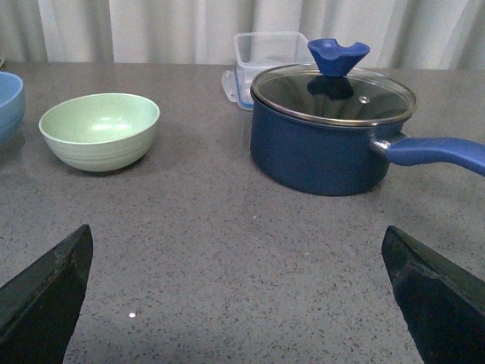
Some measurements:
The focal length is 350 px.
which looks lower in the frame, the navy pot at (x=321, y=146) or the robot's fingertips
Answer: the robot's fingertips
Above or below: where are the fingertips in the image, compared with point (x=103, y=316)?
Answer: above
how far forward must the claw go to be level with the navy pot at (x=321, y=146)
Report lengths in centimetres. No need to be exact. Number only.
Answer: 22
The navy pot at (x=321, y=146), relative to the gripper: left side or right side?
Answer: right
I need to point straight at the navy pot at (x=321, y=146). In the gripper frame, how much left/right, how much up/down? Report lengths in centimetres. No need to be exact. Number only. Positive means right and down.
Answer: 10, 9
